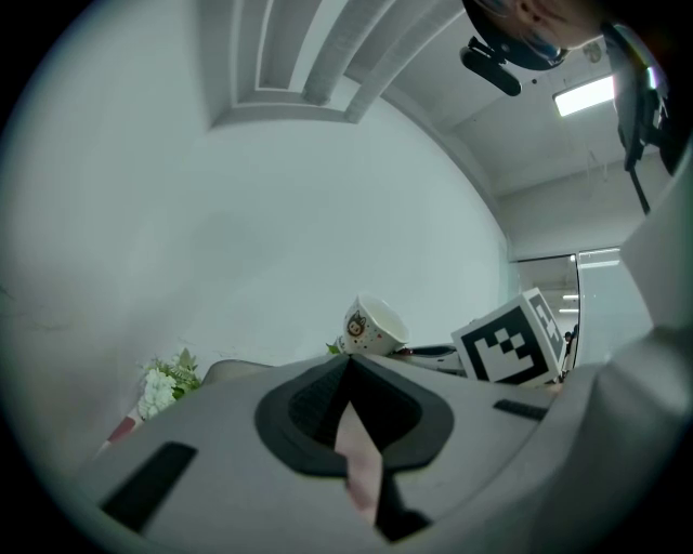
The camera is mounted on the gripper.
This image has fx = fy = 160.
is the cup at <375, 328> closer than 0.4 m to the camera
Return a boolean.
true
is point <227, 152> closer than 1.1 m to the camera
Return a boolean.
true
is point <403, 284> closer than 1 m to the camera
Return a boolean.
true
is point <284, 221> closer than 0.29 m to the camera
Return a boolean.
false
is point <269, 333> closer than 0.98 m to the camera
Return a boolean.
true
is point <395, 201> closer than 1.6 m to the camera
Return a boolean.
true
